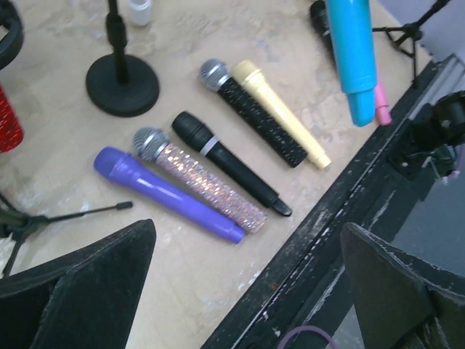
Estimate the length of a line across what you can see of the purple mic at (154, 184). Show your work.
Real span ≈ 22.7 cm
Opposite edges: (97, 155), (242, 229)
Span in the image = √((242 − 97)² + (229 − 155)²) = 163 px
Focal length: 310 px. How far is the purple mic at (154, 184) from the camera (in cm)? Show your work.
Depth = focal length × real span / span in the image = 310 × 22.7 / 163 = 43.2 cm
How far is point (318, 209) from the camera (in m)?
0.550
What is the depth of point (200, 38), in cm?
57.4
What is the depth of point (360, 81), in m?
0.268
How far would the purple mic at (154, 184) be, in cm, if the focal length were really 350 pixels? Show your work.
Depth = focal length × real span / span in the image = 350 × 22.7 / 163 = 48.7 cm
